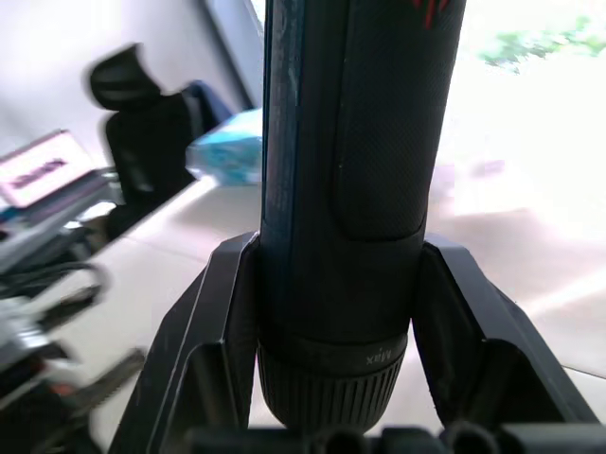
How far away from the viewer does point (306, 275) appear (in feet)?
0.24

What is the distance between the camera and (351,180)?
65 mm

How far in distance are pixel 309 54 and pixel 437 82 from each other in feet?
0.07

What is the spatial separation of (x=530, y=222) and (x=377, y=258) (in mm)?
316

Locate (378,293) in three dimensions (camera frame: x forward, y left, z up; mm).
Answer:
(74, -15, -14)

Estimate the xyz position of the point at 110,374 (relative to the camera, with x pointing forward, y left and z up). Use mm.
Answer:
(191, 100, -78)

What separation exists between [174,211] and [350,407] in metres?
0.67

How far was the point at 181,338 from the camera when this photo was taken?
6.0cm

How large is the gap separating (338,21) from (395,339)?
6.4cm

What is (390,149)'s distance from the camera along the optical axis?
0.06m

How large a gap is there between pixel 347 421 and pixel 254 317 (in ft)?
0.11

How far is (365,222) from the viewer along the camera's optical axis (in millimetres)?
68

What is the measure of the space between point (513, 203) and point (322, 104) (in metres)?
0.35

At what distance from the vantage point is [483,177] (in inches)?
15.65

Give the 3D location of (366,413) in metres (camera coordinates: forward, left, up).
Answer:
(0.087, -0.015, -0.045)

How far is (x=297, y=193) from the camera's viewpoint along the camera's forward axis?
0.07 m

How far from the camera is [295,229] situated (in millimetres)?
71

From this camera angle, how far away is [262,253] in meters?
0.08
